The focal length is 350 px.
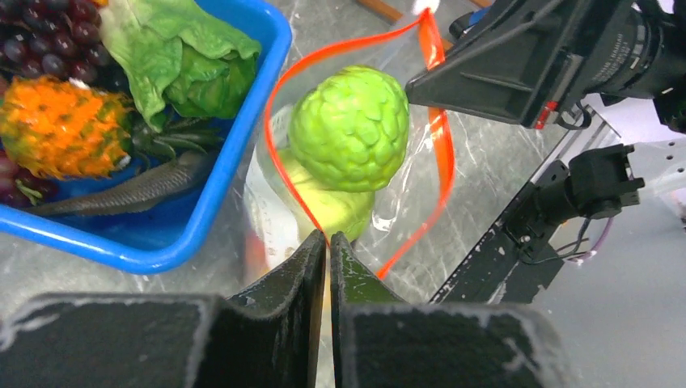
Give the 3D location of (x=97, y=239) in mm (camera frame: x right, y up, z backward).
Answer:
(-184, -33, -260)

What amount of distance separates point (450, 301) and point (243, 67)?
38.7 centimetres

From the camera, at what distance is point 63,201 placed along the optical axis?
1.089 ft

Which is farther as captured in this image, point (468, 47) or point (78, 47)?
point (78, 47)

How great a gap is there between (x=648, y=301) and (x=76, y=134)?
0.827 meters

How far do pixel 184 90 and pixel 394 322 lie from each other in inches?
13.70

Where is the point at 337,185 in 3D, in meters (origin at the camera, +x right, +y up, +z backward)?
(-0.002, 0.006, -0.180)

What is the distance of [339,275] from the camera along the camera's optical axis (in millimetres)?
94

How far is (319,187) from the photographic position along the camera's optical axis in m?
0.182

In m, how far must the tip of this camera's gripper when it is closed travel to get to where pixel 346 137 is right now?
0.052

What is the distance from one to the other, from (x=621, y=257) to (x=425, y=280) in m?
0.386

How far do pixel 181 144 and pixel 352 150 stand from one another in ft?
0.923

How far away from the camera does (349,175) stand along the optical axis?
177mm

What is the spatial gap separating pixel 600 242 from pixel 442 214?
298 mm

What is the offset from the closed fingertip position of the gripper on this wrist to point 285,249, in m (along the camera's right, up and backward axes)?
(-0.023, -0.009, -0.028)

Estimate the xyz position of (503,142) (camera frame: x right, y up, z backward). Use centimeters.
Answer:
(27.8, 9.2, -59.9)

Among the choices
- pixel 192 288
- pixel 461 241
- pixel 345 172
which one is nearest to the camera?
pixel 345 172

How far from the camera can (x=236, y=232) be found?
16.39 inches

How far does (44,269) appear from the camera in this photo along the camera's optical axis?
347 mm

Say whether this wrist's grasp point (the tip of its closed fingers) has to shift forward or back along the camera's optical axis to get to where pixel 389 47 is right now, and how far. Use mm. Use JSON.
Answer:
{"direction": "forward", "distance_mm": 71}

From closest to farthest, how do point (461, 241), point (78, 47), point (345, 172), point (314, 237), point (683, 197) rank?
point (314, 237) → point (345, 172) → point (78, 47) → point (461, 241) → point (683, 197)

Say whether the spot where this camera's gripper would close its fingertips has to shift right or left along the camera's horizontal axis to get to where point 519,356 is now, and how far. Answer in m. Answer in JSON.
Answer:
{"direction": "right", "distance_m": 0.022}

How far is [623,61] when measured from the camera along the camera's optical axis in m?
0.224

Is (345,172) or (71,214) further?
(71,214)

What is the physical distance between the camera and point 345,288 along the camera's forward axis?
0.279ft

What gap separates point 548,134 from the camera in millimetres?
641

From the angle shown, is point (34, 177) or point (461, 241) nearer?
point (34, 177)
